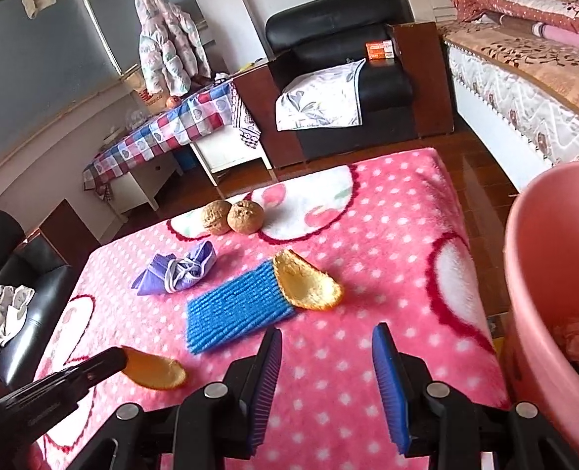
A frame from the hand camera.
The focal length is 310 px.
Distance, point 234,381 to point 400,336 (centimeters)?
11.6
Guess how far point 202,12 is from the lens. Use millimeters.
1563
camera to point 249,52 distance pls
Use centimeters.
173.7
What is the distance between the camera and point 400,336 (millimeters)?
164
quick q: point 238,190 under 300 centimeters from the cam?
Yes
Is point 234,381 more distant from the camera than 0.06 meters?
Yes
